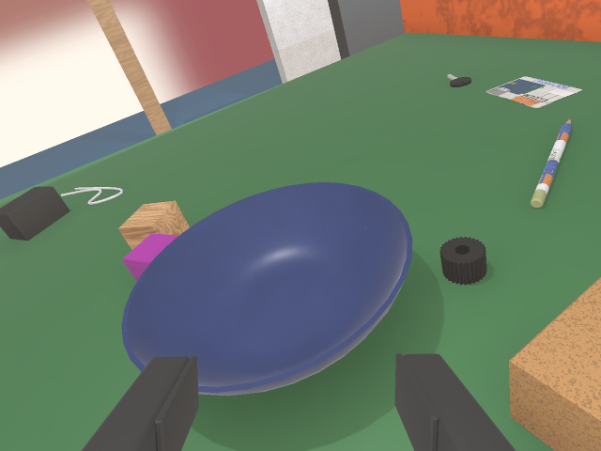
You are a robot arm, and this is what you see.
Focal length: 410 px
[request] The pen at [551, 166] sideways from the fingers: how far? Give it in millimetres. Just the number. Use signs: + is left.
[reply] -199
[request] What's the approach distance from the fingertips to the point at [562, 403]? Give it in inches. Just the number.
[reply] 0.7
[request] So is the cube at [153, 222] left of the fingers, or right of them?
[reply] left
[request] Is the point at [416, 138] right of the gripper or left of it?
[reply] right
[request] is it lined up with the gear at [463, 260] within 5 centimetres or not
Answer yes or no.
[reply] No.
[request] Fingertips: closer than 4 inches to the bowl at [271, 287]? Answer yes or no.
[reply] No.
